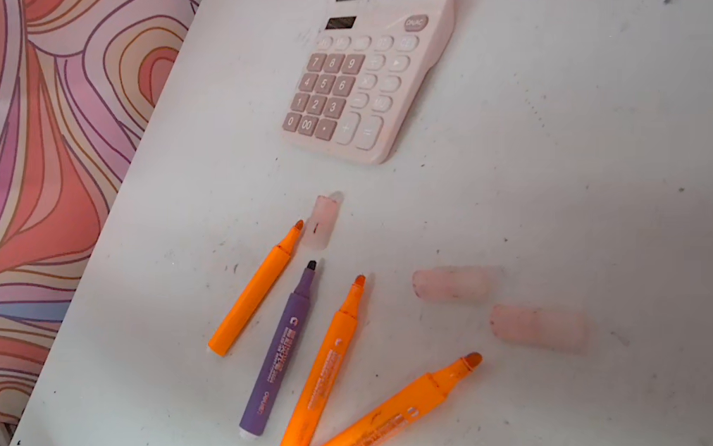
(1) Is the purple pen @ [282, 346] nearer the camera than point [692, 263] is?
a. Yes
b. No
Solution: b
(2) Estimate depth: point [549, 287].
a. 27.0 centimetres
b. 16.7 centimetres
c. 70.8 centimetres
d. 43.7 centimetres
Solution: a
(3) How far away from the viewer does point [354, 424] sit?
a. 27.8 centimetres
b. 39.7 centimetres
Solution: a
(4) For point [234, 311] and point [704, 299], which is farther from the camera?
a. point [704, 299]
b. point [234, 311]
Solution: b
